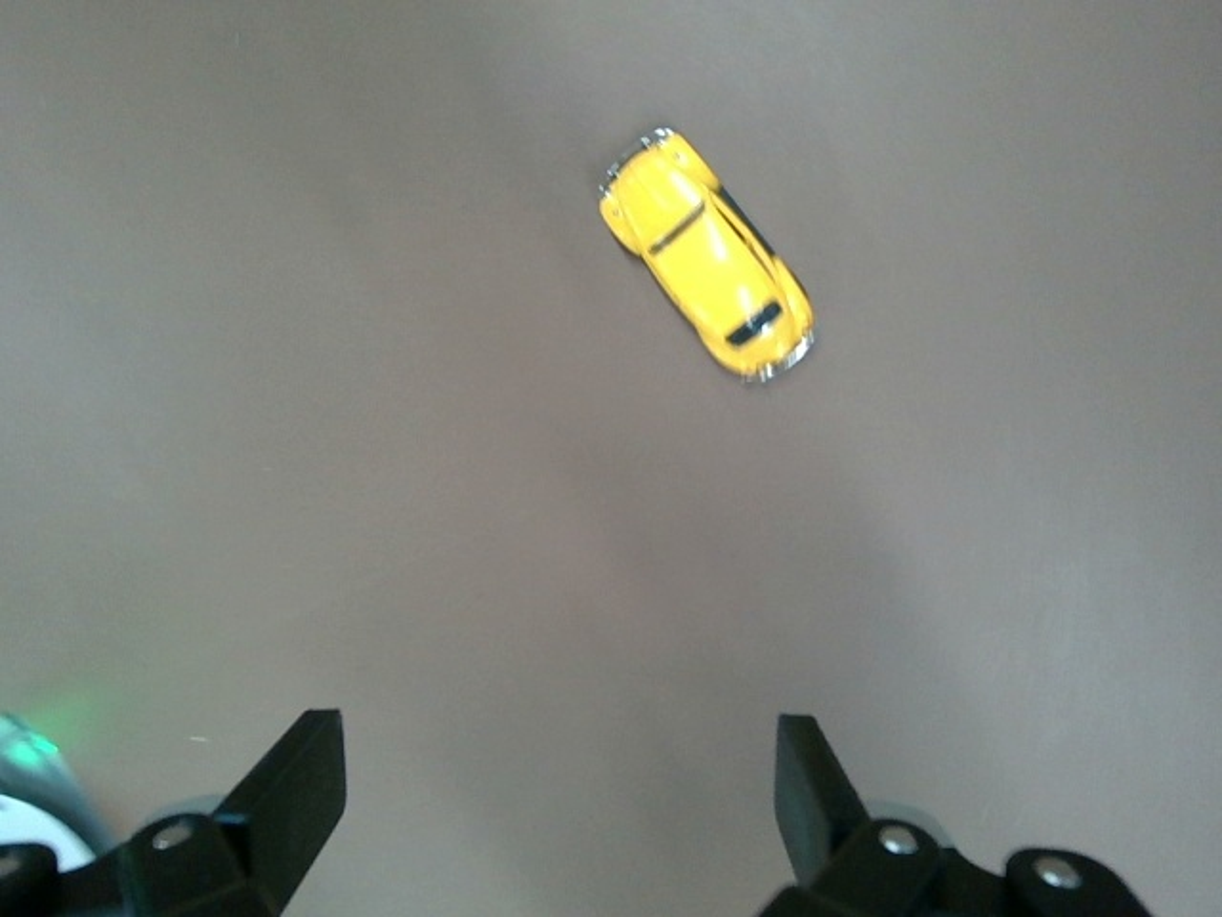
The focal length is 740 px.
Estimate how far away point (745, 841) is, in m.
0.401
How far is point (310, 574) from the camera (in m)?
0.412
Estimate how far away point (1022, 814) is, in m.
0.366
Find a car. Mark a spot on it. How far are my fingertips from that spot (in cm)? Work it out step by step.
Where the fingertips would meet: pixel (567, 730), depth ≈ 16.4 cm
Car: pixel (669, 209), depth ≈ 28.8 cm
Ahead = object depth − fingertip depth = 28.8 − 16.4 = 12.4 cm
Right of the fingertips ≈ 3.2 cm
Down from the fingertips ≈ -15.8 cm
Distance = √(ahead² + right² + down²) = √(12.4² + 3.2² + (-15.8)²) = 20.3 cm
